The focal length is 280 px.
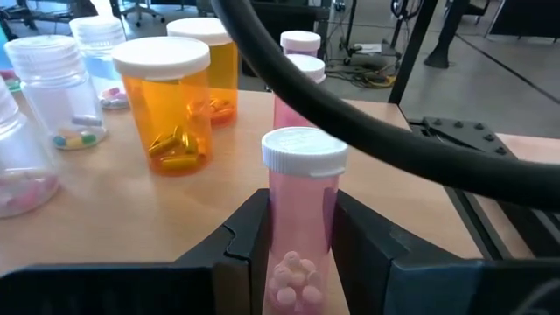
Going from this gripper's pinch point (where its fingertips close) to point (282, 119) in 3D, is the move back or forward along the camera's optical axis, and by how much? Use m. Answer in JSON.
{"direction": "forward", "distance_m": 0.055}

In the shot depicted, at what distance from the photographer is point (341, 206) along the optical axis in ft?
0.293

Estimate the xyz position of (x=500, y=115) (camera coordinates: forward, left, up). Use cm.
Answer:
(220.3, -172.6, 33.8)

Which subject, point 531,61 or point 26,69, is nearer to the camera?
point 26,69

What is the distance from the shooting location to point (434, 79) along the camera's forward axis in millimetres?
2745

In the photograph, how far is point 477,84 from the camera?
2695mm

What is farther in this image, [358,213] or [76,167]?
[76,167]

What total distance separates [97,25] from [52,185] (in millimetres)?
114

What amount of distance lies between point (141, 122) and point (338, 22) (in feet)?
11.776

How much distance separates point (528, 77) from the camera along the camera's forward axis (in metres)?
2.813

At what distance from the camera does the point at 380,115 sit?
23.6 cm

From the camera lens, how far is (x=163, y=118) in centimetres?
13.8

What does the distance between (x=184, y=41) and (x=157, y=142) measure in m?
0.053

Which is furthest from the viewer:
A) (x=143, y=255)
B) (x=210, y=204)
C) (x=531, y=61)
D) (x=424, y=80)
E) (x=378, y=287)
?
(x=531, y=61)

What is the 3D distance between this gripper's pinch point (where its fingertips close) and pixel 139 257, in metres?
0.075

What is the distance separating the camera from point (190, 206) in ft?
0.477

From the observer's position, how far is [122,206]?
143mm

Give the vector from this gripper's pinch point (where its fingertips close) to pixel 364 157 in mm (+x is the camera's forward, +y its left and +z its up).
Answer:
(78, -45, 19)

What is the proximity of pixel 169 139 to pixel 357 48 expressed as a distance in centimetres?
302.1

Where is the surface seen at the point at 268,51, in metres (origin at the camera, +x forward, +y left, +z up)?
(0.045, 0.002, 0.017)

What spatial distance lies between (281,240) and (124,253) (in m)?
0.075

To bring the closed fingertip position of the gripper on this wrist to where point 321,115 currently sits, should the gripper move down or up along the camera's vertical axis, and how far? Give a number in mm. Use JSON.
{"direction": "up", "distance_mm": 25}

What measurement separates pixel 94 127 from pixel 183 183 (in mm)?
77

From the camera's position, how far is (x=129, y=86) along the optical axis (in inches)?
5.04

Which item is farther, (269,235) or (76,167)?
(76,167)

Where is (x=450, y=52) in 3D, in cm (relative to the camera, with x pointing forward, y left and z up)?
(345.3, -208.0, 130.0)

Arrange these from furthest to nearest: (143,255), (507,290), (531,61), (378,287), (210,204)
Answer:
(531,61) → (210,204) → (143,255) → (378,287) → (507,290)
